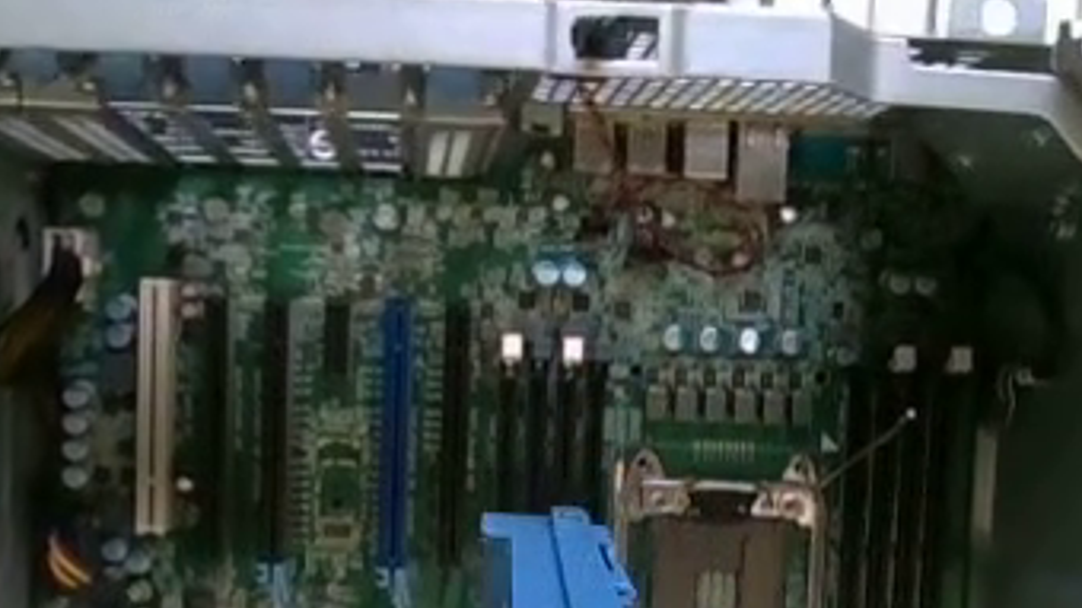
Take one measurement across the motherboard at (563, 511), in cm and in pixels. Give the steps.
True span ≈ 31.8 cm
Edges: (57, 514), (957, 509)
Apparent span = sqrt((957 - 57)^2 + (514 - 509)^2) = 900 px
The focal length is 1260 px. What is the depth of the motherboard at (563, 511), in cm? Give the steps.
Depth = focal length * true span / apparent span = 1260 * 31.8 / 900 = 44.5 cm
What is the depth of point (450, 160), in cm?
38.6
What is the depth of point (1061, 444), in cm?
39.7
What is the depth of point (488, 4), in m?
0.280
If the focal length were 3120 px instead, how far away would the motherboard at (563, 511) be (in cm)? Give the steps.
Depth = focal length * true span / apparent span = 3120 * 31.8 / 900 = 110.2 cm
